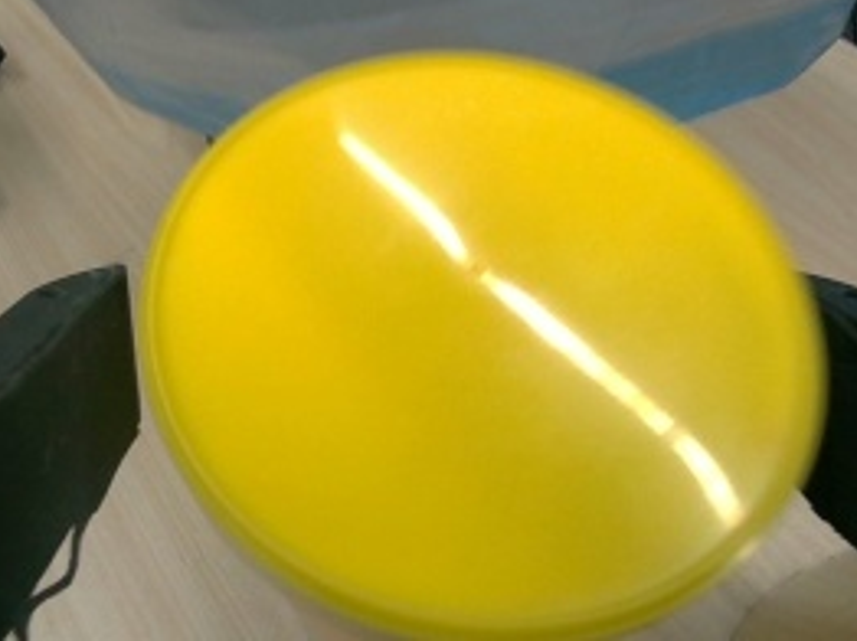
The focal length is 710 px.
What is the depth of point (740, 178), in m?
0.359
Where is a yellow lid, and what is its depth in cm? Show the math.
Location: (485, 387)
Edges: (145, 345), (816, 345)
Span in the image = 816 - 145 = 671 px
Real span ~ 6.4 cm
Depth = focal length * real span / span in the image = 710 * 6.4 / 671 = 6.8 cm
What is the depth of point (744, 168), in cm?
36.3
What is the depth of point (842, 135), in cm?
37.6
